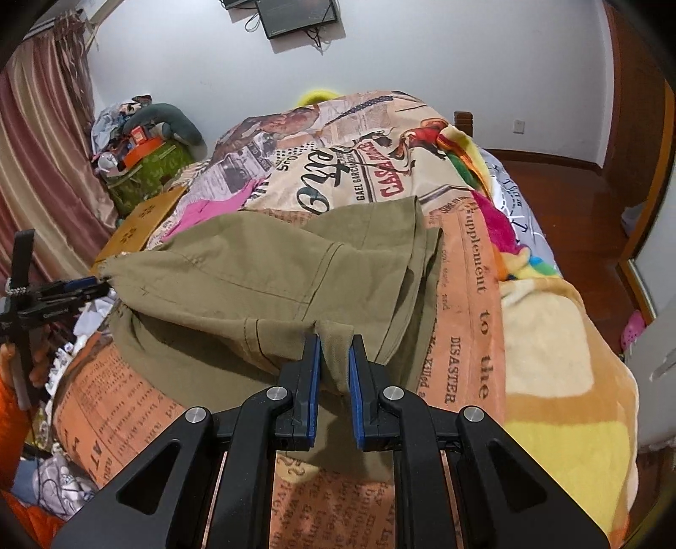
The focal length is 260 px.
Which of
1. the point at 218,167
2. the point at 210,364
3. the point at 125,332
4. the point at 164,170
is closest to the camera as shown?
the point at 210,364

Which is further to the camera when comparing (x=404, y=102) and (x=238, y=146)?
(x=238, y=146)

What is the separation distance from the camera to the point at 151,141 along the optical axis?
1.201 meters

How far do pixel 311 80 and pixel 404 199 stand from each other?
4.444 ft

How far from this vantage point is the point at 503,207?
325mm

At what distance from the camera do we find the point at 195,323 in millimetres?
156

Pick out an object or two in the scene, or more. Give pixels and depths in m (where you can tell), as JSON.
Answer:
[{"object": "rainbow blanket", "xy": [519, 253], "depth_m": 0.247}, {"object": "rose curtain", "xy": [42, 148]}, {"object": "bedcover", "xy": [380, 168], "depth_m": 0.417}, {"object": "wall screen", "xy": [295, 15]}]

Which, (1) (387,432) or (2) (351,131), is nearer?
(1) (387,432)

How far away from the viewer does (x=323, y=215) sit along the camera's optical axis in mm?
345

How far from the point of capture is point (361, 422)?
0.228ft

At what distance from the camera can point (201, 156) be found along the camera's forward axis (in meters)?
1.616

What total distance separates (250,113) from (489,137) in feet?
5.048

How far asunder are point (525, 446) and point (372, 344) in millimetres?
142

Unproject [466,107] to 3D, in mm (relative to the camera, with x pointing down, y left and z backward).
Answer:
(-1032, -814, -1156)

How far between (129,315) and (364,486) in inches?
10.43

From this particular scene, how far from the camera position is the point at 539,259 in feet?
0.799

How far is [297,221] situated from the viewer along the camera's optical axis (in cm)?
38.4

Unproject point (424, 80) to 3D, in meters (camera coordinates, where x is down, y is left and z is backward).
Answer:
(-1.128, -0.531, -1.084)
